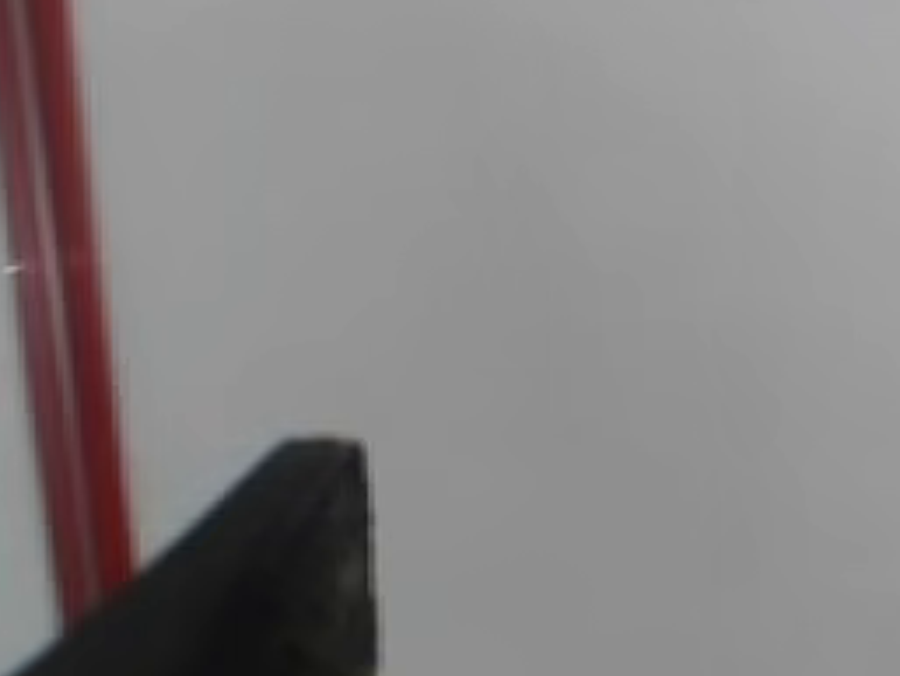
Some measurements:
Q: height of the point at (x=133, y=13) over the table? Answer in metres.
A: 0.00 m.
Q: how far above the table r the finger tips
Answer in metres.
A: 0.10 m.
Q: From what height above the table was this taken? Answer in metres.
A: 0.20 m.
